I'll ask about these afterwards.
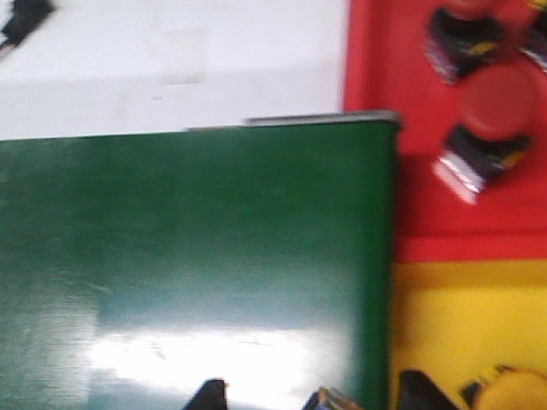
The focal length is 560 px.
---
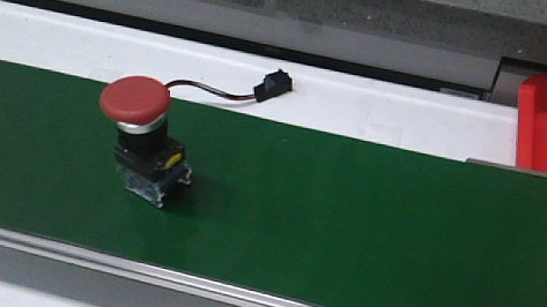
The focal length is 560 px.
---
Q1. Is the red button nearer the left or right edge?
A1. left

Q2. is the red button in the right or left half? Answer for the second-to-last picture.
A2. right

